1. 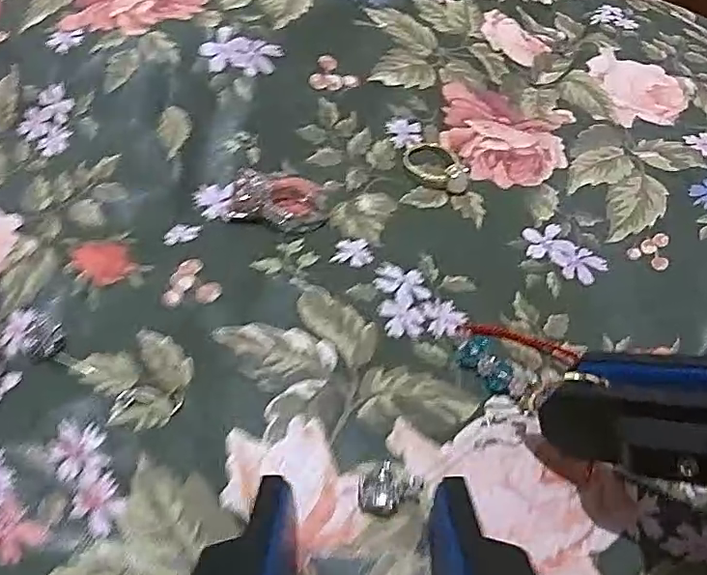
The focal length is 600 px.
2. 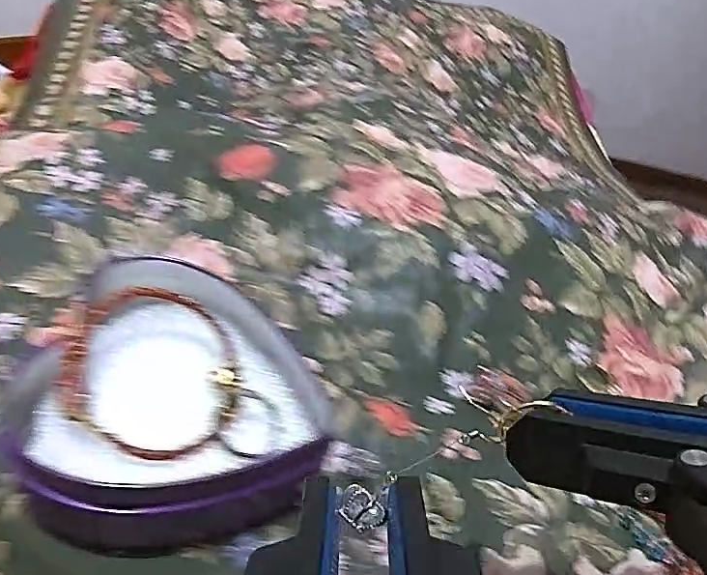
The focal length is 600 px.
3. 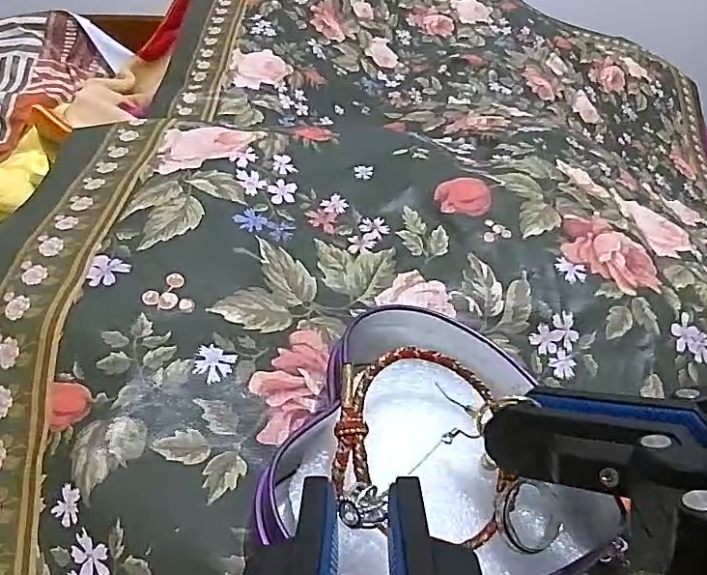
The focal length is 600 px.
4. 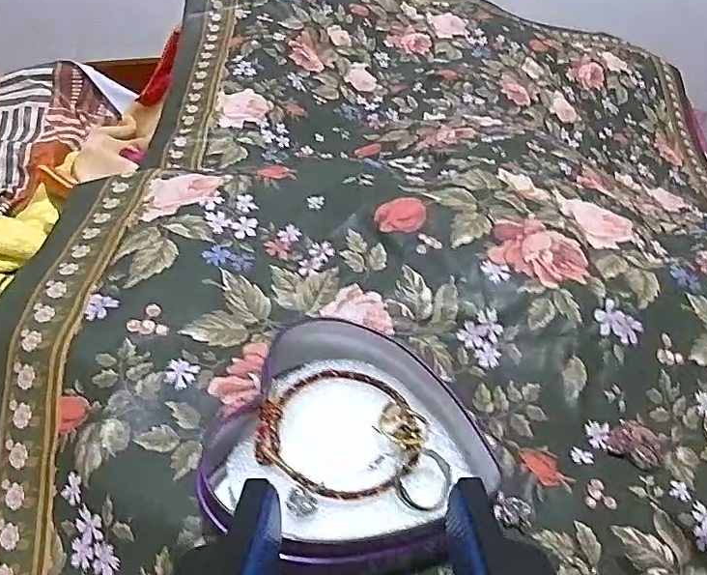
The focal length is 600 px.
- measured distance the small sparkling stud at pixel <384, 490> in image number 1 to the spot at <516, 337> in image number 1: 6.1 cm
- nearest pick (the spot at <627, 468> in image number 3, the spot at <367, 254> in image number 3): The spot at <627, 468> in image number 3
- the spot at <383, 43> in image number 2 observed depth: 70.3 cm
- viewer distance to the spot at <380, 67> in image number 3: 59.7 cm
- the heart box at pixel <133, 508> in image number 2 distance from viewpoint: 14.2 cm
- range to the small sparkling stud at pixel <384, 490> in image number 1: 12.5 cm
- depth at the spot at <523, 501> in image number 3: 15.4 cm
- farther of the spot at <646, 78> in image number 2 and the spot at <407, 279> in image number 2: The spot at <646, 78> in image number 2
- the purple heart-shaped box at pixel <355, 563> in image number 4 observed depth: 16.7 cm
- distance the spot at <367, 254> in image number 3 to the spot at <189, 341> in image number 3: 8.9 cm
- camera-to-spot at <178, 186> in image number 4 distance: 34.8 cm
